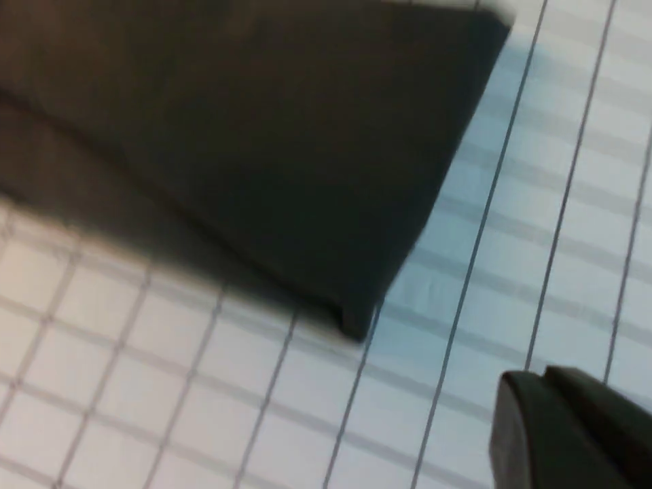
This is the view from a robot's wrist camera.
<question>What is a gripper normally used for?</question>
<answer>It is used for grasping and moving objects.</answer>
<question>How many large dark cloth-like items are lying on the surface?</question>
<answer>Just one</answer>
<question>how far away is the tablecloth located at <583, 238> from the camera in this shot
A rough figure will do. Write numbers in words.</question>
<answer>Four hundred thirty-one millimetres.</answer>
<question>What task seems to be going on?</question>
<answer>The robot or gripper seems to be handling a dark, folded-looking piece of cloth, perhaps to fold it.</answer>
